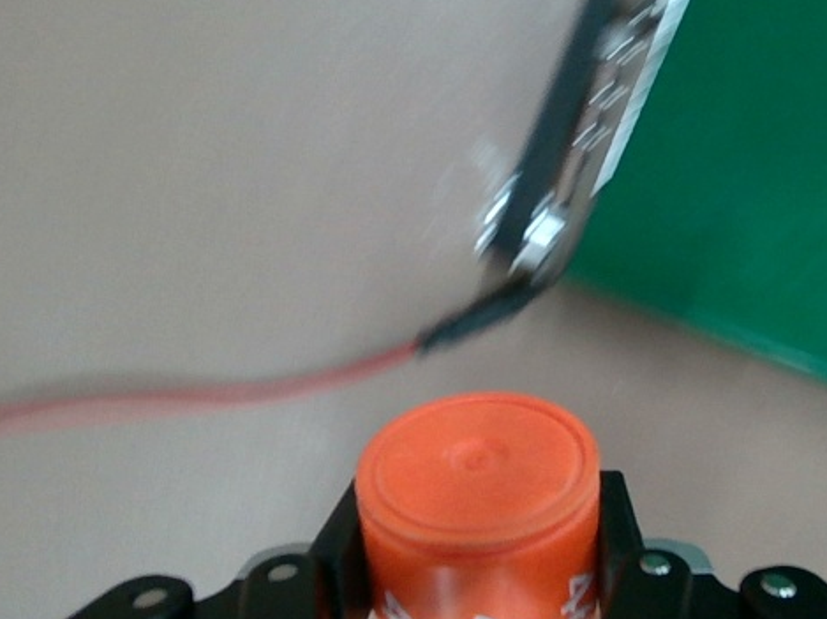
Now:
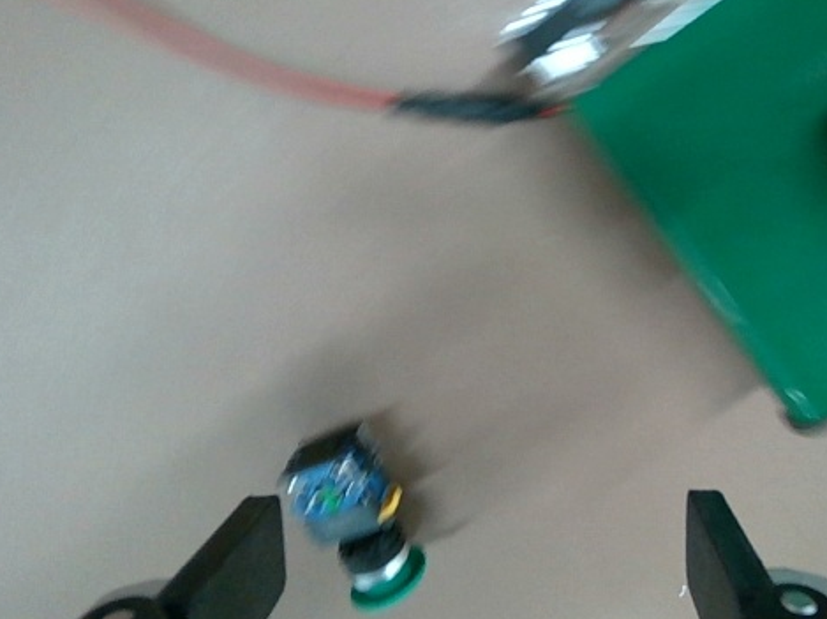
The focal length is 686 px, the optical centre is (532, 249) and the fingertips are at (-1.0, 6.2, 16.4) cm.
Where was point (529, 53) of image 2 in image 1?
[509, 250]
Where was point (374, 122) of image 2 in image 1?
[411, 369]
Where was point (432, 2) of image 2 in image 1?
[406, 243]
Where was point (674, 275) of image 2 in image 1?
[745, 361]
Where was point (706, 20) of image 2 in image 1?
[635, 139]
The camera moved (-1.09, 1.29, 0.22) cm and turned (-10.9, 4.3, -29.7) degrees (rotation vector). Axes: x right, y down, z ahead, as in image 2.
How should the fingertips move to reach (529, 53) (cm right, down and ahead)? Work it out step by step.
Match in image 1: (509, 250)
Lens distortion: small
With the camera's turn undone = (509, 250) rotated by (10.9, -4.3, 29.7) degrees = (495, 98)
Shift in y = 98 - 53 = 45 px
Pixels from centre = 98 - 249 = -151 px
Depth = (focal length * move down - pixels from centre * move ahead) / shift = (686 * 1.29 - (-151) * 0.22) / 45 = (884.94 - (-33.22)) / 45 = 918.16 / 45 = 20.4 cm
Right of the camera = (x - centre x) * depth / focal length = (529 - 532) * 20.4 / 686 = -0.1 cm
Down from the camera = (y - centre y) * depth / focal length = (53 - 249) * 20.4 / 686 = -5.8 cm
Offset = (right, down, depth) - fingertips = (-0.1, -5.8, 20.4) - (-1.0, 6.2, 16.4) = (0.9, -12.0, 4.0) cm
Would the fingertips close on that exact spot? no
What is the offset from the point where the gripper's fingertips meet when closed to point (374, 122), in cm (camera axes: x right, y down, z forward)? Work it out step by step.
Match in image 1: (411, 369)
Lens distortion: small
With the camera's turn undone = (411, 369) rotated by (10.9, -4.3, 29.7) degrees = (349, 154)
Shift in y = 154 - 122 = 32 px
Pixels from centre = 154 - 249 = -95 px
Depth = (focal length * move down - pixels from centre * move ahead) / shift = (686 * 1.29 - (-95) * 0.22) / 32 = (884.94 - (-20.9)) / 32 = 905.84 / 32 = 28.3 cm
Right of the camera = (x - centre x) * depth / focal length = (374 - 532) * 28.3 / 686 = -6.5 cm
Down from the camera = (y - centre y) * depth / focal length = (122 - 249) * 28.3 / 686 = -5.2 cm
Offset = (right, down, depth) - fingertips = (-6.5, -5.2, 28.3) - (-1.0, 6.2, 16.4) = (-5.5, -11.4, 11.9) cm
Would the fingertips close on that exact spot? no
